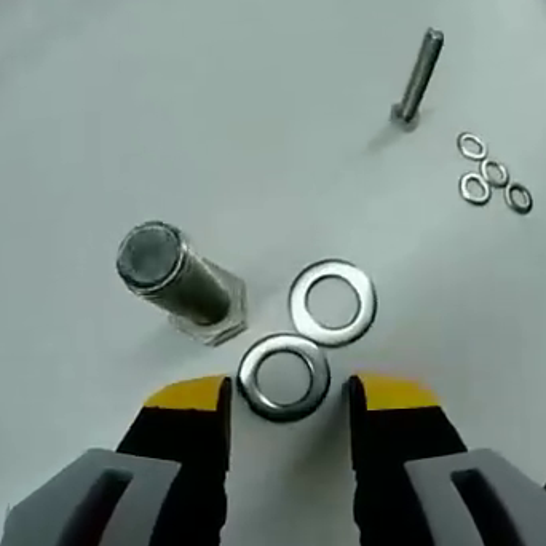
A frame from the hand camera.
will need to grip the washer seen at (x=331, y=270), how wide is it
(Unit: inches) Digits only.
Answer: 1.4
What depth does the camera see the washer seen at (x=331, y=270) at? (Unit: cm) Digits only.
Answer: 14.2
